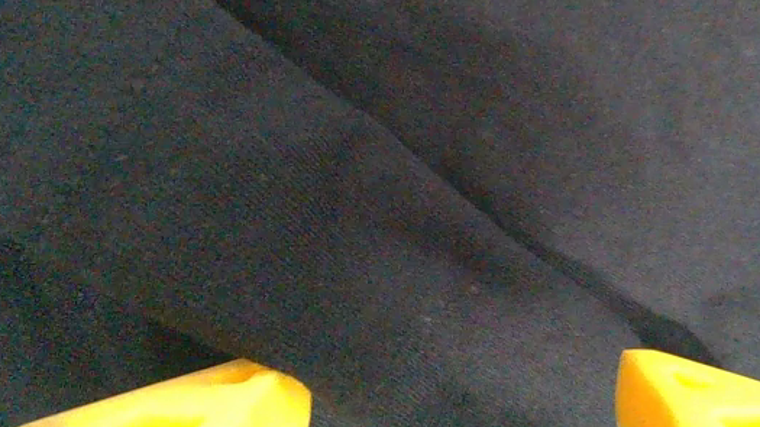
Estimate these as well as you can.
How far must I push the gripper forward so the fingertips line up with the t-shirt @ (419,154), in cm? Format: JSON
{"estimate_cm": 2.9}

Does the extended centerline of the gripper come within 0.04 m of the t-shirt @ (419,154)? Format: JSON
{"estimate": true}

